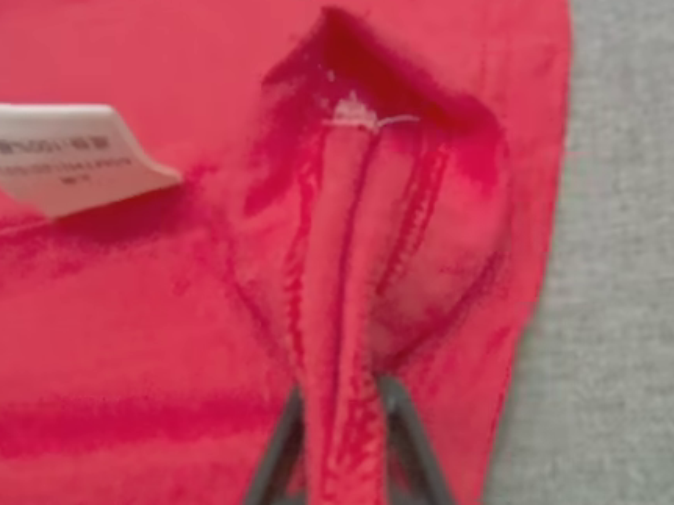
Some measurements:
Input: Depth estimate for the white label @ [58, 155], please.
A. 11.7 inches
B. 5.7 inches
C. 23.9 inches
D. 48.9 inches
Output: B. 5.7 inches
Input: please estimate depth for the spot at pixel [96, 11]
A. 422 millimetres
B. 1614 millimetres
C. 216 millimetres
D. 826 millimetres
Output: C. 216 millimetres
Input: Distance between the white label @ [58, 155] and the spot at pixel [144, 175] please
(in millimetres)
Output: 15 millimetres
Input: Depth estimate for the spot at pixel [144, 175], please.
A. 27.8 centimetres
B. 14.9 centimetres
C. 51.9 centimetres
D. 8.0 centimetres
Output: B. 14.9 centimetres
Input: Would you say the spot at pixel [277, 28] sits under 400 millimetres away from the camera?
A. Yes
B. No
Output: A. Yes
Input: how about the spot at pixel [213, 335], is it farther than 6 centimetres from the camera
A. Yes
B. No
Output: A. Yes
